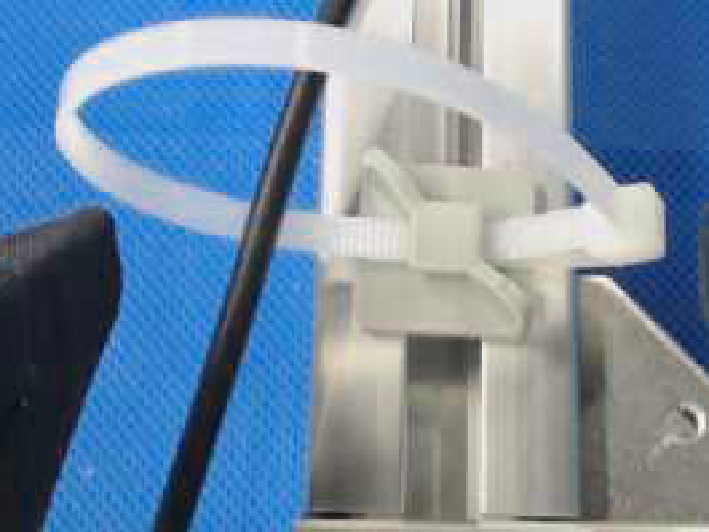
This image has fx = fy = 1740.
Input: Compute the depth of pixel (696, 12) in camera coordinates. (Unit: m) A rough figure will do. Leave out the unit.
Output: 0.24
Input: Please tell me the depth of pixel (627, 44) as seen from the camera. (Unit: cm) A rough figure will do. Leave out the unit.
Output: 24
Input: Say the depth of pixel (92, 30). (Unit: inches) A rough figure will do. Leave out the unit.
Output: 10
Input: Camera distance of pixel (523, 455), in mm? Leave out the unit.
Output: 191
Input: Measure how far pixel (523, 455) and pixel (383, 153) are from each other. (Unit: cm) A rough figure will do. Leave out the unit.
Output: 4
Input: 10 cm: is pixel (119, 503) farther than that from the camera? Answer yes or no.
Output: yes
